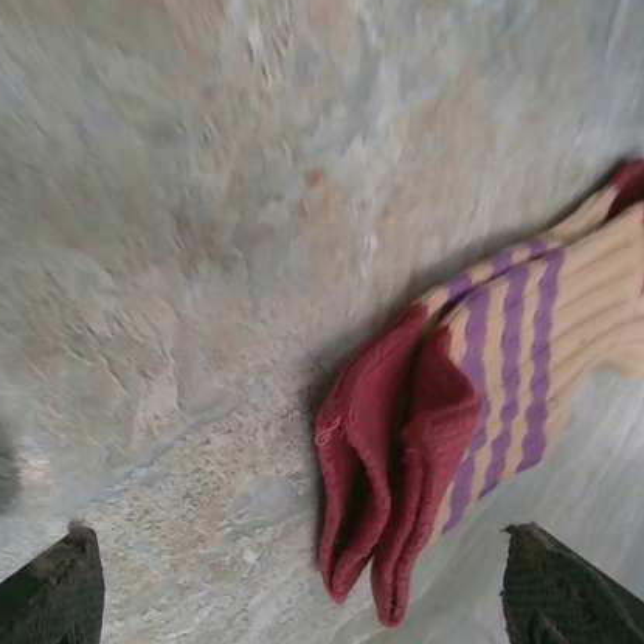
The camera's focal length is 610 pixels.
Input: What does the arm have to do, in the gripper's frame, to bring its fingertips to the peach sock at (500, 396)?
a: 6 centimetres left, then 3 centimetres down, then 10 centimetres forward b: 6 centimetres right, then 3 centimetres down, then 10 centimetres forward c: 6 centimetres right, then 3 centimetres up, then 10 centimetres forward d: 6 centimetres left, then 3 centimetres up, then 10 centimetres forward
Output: b
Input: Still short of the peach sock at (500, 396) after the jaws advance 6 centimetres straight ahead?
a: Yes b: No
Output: a
